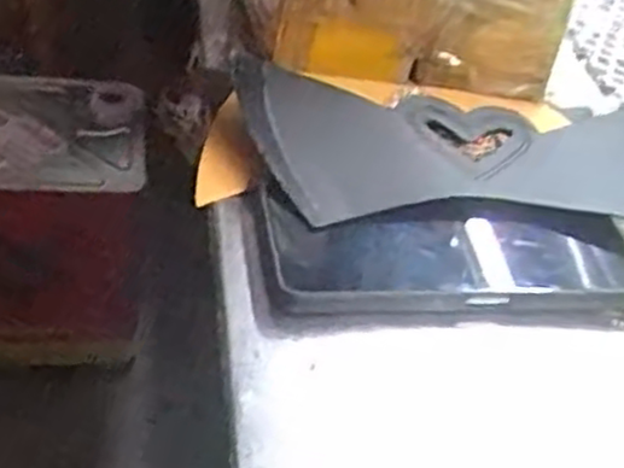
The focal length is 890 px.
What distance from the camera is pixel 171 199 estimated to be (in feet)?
3.68

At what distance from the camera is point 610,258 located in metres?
0.38

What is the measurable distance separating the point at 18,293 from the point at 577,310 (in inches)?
37.63

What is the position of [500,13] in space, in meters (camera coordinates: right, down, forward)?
(0.098, -0.114, 0.457)

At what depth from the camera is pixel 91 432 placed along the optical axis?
1.27 m

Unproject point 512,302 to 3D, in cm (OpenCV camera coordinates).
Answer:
(8.3, 2.8, 36.3)

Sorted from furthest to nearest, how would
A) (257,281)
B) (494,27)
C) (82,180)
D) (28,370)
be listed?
(28,370), (82,180), (494,27), (257,281)

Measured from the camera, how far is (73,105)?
1.17 meters

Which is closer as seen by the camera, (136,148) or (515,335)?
(515,335)

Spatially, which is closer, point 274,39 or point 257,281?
point 257,281

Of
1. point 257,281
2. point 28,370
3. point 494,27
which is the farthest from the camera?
point 28,370

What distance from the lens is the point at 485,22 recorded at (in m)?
0.46

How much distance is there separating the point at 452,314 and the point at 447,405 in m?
0.05

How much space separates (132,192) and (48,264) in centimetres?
15.6

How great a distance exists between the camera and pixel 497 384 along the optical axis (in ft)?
1.26

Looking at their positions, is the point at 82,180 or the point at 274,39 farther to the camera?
the point at 82,180

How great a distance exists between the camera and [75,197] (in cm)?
112.0

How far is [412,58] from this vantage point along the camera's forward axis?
479mm

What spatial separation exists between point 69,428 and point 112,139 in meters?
0.43

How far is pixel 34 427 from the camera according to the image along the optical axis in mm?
1268

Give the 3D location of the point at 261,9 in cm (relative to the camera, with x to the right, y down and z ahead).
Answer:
(-2.7, -12.1, 47.6)

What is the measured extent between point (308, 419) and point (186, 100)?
1246 mm

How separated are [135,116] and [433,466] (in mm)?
895
